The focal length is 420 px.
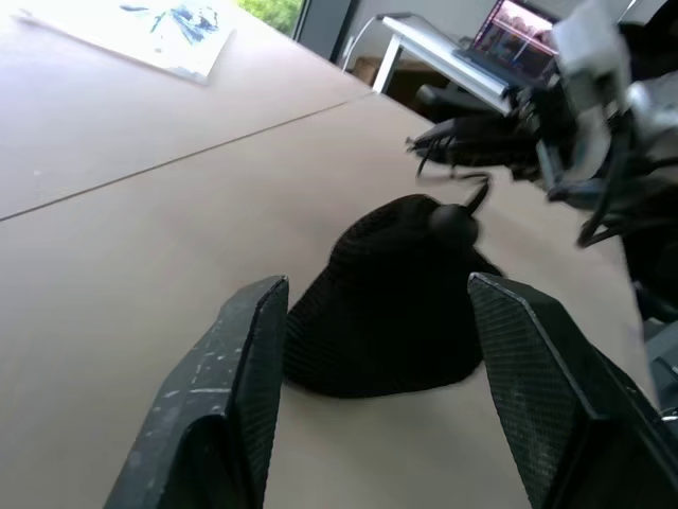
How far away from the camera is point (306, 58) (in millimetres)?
583

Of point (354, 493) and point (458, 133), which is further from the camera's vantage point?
point (458, 133)

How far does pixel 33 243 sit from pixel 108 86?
18.5 centimetres

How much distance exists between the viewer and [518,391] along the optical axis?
7.5 centimetres

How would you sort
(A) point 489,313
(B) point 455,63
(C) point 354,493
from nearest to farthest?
1. (A) point 489,313
2. (C) point 354,493
3. (B) point 455,63

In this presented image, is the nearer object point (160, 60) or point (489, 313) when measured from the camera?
point (489, 313)

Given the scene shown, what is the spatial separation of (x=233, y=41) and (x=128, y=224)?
0.368 m

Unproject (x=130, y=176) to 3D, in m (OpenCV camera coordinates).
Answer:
(-0.131, -0.050, 0.261)

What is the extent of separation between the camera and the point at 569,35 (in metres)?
0.216

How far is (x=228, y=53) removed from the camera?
474mm

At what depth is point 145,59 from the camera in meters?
0.376

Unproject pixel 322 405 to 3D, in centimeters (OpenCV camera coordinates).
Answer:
(-0.8, 6.8, 19.0)

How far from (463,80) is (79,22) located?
112.0 centimetres

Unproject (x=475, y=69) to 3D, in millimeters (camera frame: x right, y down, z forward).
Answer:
(421, -581, 1293)

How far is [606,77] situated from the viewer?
216 millimetres

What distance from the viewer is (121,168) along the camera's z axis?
26.1cm

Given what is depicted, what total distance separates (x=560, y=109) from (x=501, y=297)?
0.189 m

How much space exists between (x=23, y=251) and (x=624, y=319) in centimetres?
46.5

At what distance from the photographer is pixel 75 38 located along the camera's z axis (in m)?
0.358

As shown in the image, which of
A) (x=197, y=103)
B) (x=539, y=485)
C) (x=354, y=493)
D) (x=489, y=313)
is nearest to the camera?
(x=539, y=485)

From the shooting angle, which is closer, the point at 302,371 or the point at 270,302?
the point at 270,302

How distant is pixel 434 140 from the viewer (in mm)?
277

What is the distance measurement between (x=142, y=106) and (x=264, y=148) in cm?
9.8
